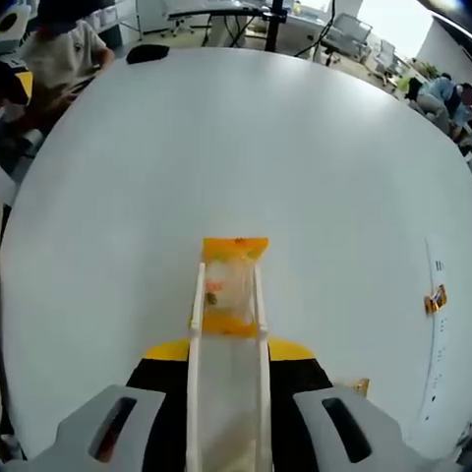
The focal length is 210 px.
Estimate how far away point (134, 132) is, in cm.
20.4
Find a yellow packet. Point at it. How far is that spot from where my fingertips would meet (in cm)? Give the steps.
Where the fingertips would meet: pixel (246, 328), depth ~ 12.8 cm
Yellow packet: pixel (230, 260), depth ~ 14.0 cm
Ahead = object depth - fingertip depth = 14.0 - 12.8 = 1.2 cm
Right of the fingertips ~ -1.0 cm
Down from the fingertips ~ -4.4 cm
Total distance = sqrt(ahead**2 + right**2 + down**2) = sqrt(1.2**2 + (-1.0)**2 + (-4.4)**2) = 4.7 cm
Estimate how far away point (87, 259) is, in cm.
15.3
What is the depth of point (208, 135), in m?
0.205
